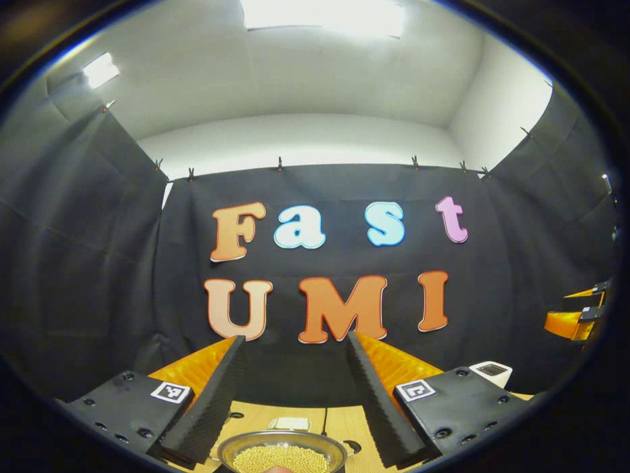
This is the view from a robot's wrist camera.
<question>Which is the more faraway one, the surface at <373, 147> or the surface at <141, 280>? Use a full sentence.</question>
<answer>Comparing how far the surface at <373, 147> and the surface at <141, 280> are from the camera, the farther is the surface at <373, 147>.</answer>
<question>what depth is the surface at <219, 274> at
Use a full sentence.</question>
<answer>From the lens, the surface at <219, 274> is about 77.9 cm away.</answer>
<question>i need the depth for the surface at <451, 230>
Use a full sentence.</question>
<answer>The z-distance from the camera to the surface at <451, 230> is 76.5 cm.</answer>
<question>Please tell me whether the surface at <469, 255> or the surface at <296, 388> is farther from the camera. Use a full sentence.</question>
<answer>Comparing how far the surface at <469, 255> and the surface at <296, 388> are from the camera, the farther is the surface at <469, 255>.</answer>
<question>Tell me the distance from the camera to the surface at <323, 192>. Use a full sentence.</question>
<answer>The surface at <323, 192> lies at roughly 86.3 cm from the camera.</answer>
